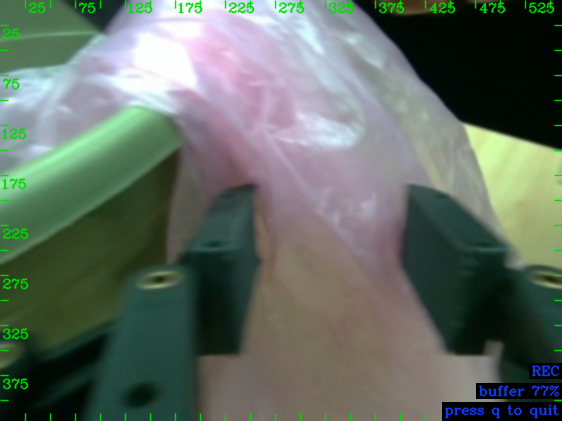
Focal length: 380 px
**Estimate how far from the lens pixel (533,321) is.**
6.0 cm.

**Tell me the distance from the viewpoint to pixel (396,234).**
10.7 cm.

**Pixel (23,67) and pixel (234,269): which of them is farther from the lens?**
Pixel (23,67).

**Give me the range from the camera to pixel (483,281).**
7.1 cm.

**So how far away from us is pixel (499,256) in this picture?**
7.1 cm.

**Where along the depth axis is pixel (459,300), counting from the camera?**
7.2 cm.

